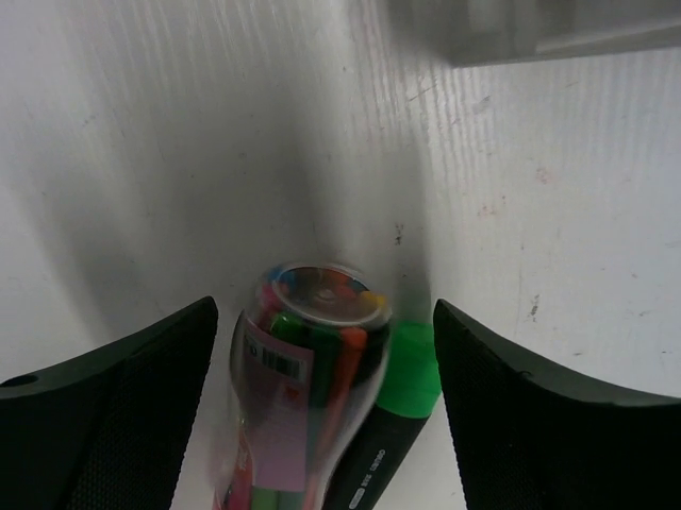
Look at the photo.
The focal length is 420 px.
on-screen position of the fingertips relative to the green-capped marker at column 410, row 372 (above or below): Above
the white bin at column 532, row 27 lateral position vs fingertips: Right 61 mm
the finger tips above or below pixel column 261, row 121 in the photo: Below
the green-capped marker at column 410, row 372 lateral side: Right
